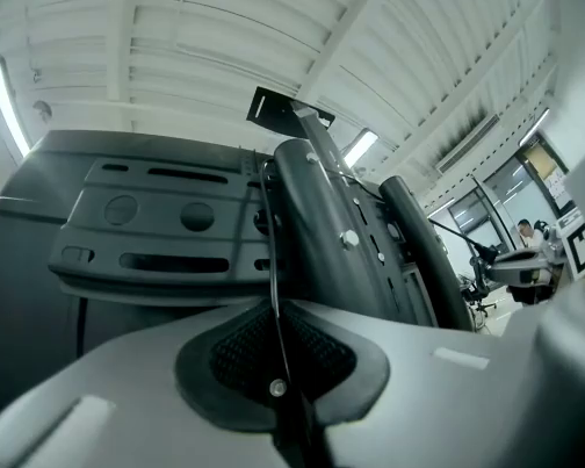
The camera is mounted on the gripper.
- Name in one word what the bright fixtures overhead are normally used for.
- Lighting
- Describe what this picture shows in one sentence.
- A wide-angle, low view looks up at a dark slotted metal bracket and two thick black tubes in a white-ceilinged room, with a person in the background at right.
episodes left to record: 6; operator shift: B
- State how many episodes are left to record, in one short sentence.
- There are 6 episodes left to record.
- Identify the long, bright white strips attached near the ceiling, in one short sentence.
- They are ceiling lights.
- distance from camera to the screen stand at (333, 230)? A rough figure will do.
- 5 inches.
